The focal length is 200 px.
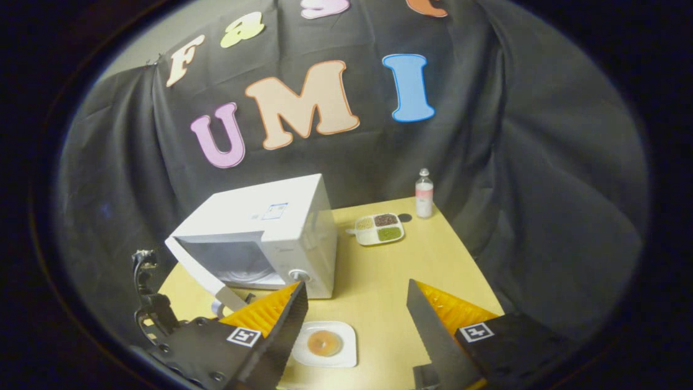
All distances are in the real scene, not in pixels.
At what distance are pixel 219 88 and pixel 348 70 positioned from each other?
0.508 meters

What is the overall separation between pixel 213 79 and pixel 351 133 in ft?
2.150

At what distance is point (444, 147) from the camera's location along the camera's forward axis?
0.654 metres

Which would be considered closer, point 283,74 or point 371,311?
point 371,311

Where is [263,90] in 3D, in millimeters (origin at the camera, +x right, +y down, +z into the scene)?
(-293, -420, 563)

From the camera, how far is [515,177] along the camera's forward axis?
0.561 meters

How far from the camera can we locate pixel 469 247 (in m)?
0.842

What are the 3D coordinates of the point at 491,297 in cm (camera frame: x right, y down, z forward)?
(33.3, 26.3, 30.2)

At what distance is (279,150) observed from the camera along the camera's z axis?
691 millimetres

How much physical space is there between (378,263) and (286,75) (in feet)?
2.424

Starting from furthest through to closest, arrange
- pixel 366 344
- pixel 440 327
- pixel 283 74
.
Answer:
1. pixel 283 74
2. pixel 366 344
3. pixel 440 327

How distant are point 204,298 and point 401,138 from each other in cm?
94.7

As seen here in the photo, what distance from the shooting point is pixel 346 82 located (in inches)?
21.84

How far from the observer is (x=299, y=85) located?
55.7 cm

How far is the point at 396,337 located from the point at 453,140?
0.728 meters

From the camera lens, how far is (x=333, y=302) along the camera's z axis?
0.419 meters

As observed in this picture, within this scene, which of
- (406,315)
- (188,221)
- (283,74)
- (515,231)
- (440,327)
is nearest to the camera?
(440,327)

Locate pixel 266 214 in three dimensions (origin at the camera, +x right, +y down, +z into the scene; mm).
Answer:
(-170, 46, 397)

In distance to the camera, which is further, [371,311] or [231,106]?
[231,106]

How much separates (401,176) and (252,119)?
0.616 metres

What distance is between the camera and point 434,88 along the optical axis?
1.798ft

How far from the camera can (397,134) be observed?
0.654 m

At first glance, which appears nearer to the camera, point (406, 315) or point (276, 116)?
point (406, 315)
